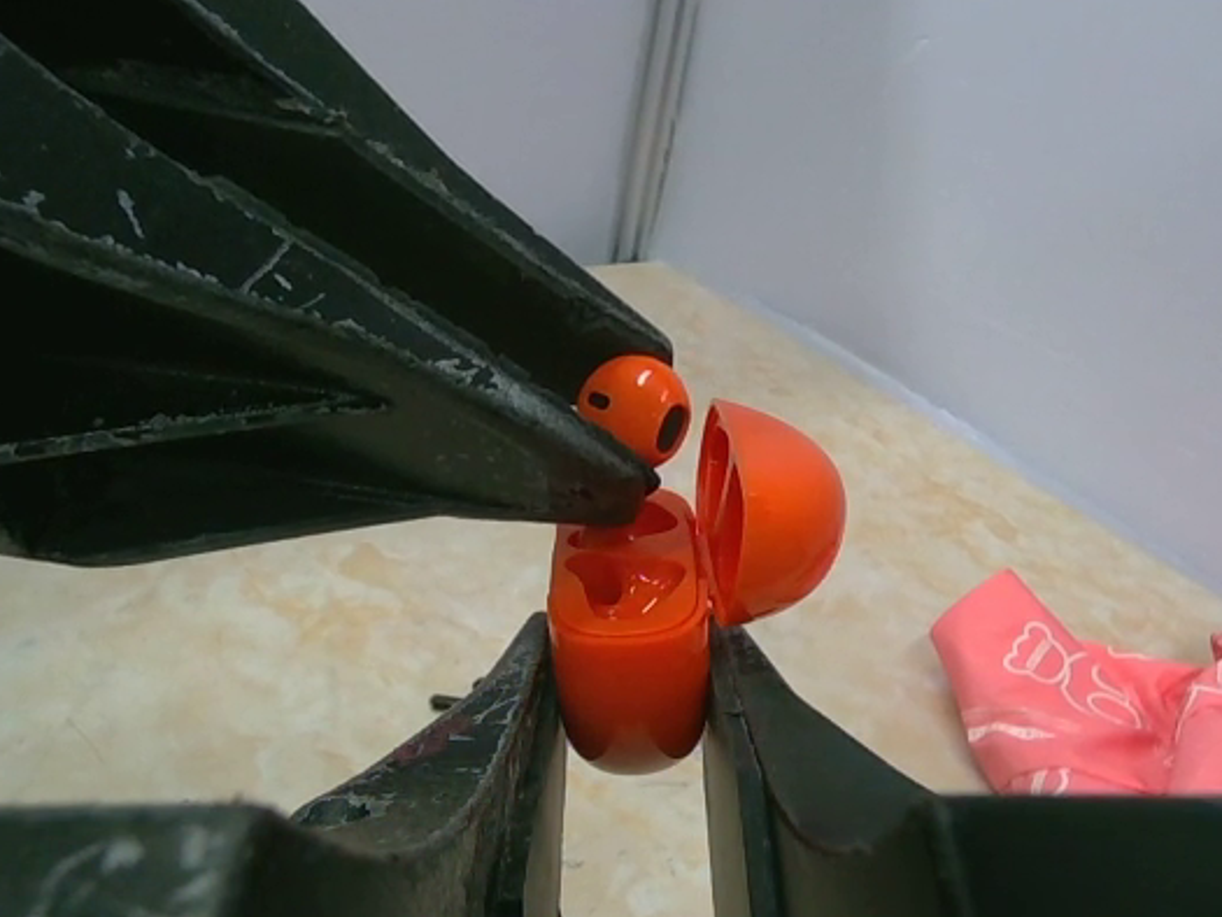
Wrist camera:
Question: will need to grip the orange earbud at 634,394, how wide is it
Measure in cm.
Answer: 1.4 centimetres

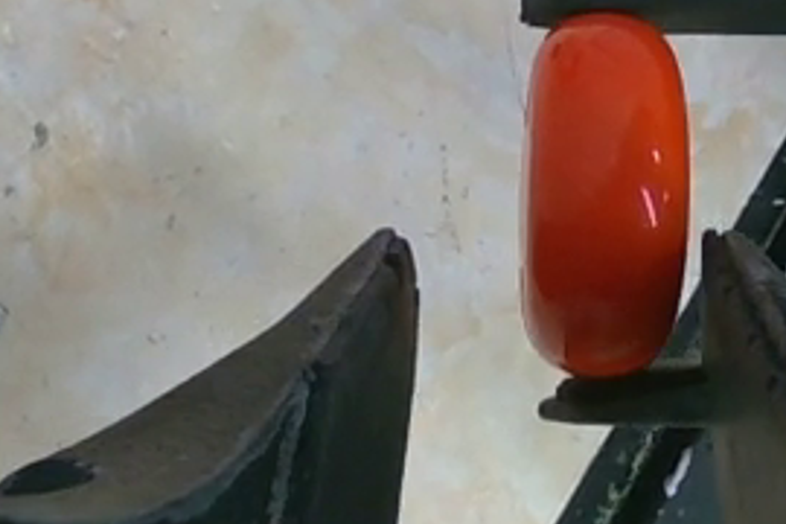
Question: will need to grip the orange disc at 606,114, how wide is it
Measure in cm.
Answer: 2.0 centimetres

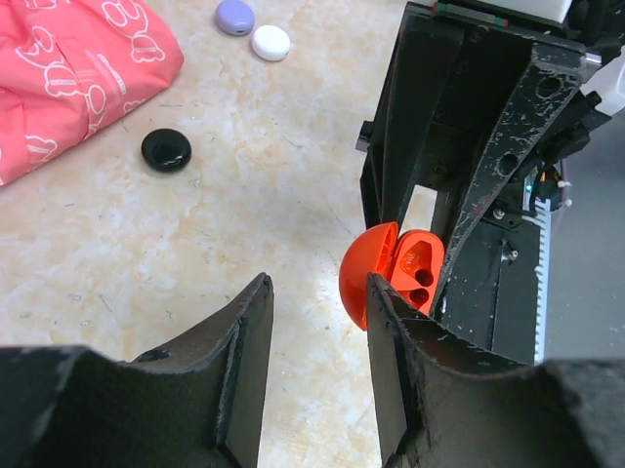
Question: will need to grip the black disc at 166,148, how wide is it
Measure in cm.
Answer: 4.7 centimetres

